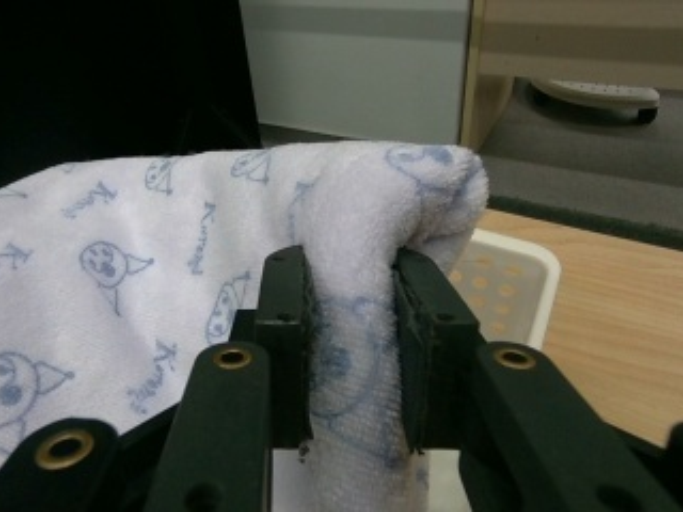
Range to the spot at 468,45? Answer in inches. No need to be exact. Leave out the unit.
47
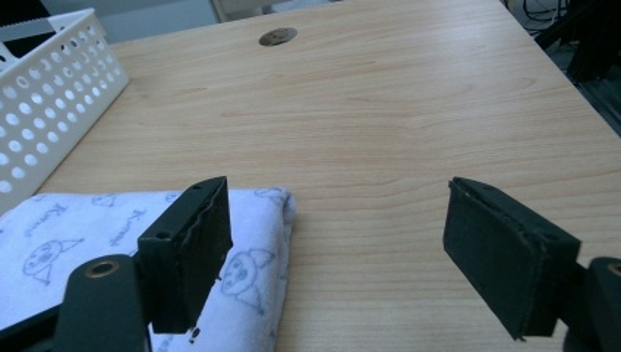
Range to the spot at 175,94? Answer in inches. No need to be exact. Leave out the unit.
13
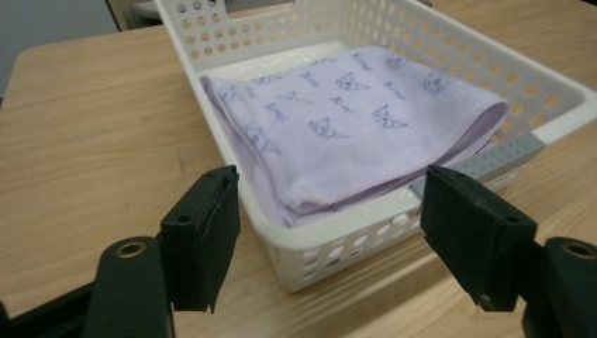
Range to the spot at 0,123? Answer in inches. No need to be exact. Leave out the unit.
11
